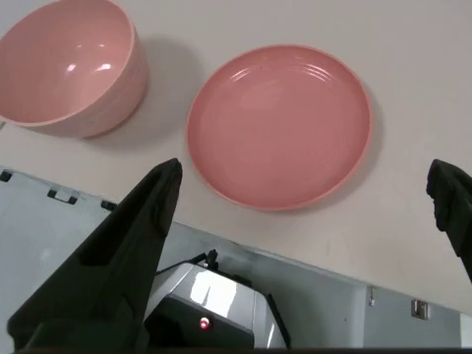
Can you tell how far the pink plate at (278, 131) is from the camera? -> 31.3 cm.
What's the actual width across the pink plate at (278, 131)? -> 16.8 cm.
